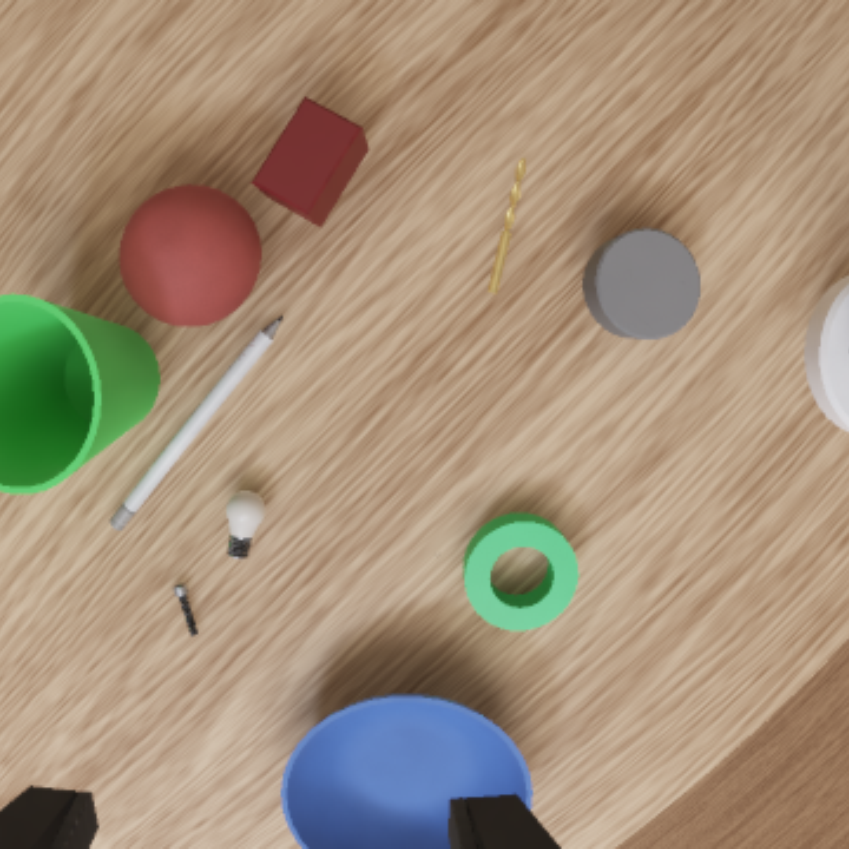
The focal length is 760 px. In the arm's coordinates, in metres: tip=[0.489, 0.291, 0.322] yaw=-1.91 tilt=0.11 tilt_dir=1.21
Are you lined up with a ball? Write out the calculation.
Ball: pixel (189, 255)
Going straight down, the gripper lands at: (381, 459)
Offset right in the picture: about -0.077 m
Offset up in the picture: about 0.096 m
Picture right, in the arm's axes = (cos(yaw), sin(yaw)) = (cos(-1.91), sin(-1.91)) = (-0.333, -0.943)
Picture up, in the arm's axes = (-sin(yaw), cos(yaw)) = (0.943, -0.333)
Move = offset right * picture right + offset up * picture up = -0.077 * (-0.333, -0.943) + 0.096 * (0.943, -0.333) = (0.116, 0.041) m
New position = tip + move = (0.489, 0.291) + (0.116, 0.041) = (0.605, 0.332) m
Distance to move = sqrt(0.116^2 + 0.041^2) = 0.123 m
Lined up (within 0.02 m)? 0.123 >= 0.02, so no
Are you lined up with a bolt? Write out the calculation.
Bolt: pixel (185, 607)
Going straight down, the gripper lands at: (381, 459)
Offset right in the picture: about -0.105 m
Offset up in the picture: about -0.082 m
Picture right, in the arm's axes = (cos(yaw), sin(yaw)) = (cos(-1.91), sin(-1.91)) = (-0.333, -0.943)
Picture up, in the arm's axes = (-sin(yaw), cos(yaw)) = (0.943, -0.333)
Move = offset right * picture right + offset up * picture up = -0.105 * (-0.333, -0.943) + (-0.082) * (0.943, -0.333) = (-0.042, 0.126) m
New position = tip + move = (0.489, 0.291) + (-0.042, 0.126) = (0.447, 0.417) m
Distance to move = sqrt((-0.042)^2 + 0.126^2) = 0.133 m
Lined up (within 0.02 m)? 0.133 >= 0.02, so no
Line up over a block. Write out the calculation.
Block: pixel (312, 161)
Going straight down, the gripper lands at: (381, 459)
Offset right in the picture: about -0.028 m
Offset up in the picture: about 0.139 m
Picture right, in the arm's axes = (cos(yaw), sin(yaw)) = (cos(-1.91), sin(-1.91)) = (-0.333, -0.943)
Picture up, in the arm's axes = (-sin(yaw), cos(yaw)) = (0.943, -0.333)
Move = offset right * picture right + offset up * picture up = -0.028 * (-0.333, -0.943) + 0.139 * (0.943, -0.333) = (0.140, -0.020) m
New position = tip + move = (0.489, 0.291) + (0.140, -0.020) = (0.629, 0.271) m
Distance to move = sqrt(0.140^2 + (-0.020)^2) = 0.141 m
Lined up before the move (within 0.02 m)? 0.141 >= 0.02, so no
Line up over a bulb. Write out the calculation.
Bulb: pixel (244, 522)
Going straight down, the gripper lands at: (381, 459)
Offset right in the picture: about -0.067 m
Offset up in the picture: about -0.030 m
Picture right, in the arm's axes = (cos(yaw), sin(yaw)) = (cos(-1.91), sin(-1.91)) = (-0.333, -0.943)
Picture up, in the arm's axes = (-sin(yaw), cos(yaw)) = (0.943, -0.333)
Move = offset right * picture right + offset up * picture up = -0.067 * (-0.333, -0.943) + (-0.030) * (0.943, -0.333) = (-0.006, 0.073) m
New position = tip + move = (0.489, 0.291) + (-0.006, 0.073) = (0.483, 0.364) m
Distance to move = sqrt((-0.006)^2 + 0.073^2) = 0.073 m
Lined up before the move (within 0.02 m)? 0.073 >= 0.02, so no
